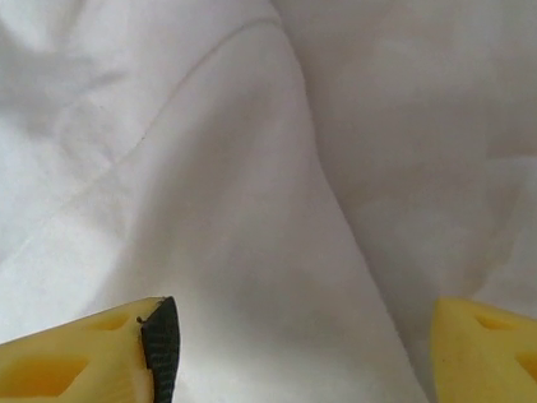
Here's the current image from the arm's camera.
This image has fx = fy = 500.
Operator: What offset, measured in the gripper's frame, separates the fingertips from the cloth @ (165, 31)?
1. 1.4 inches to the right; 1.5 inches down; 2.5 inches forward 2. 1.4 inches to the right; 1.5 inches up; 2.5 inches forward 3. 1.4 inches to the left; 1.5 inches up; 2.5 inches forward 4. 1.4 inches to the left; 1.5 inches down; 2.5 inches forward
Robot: 3
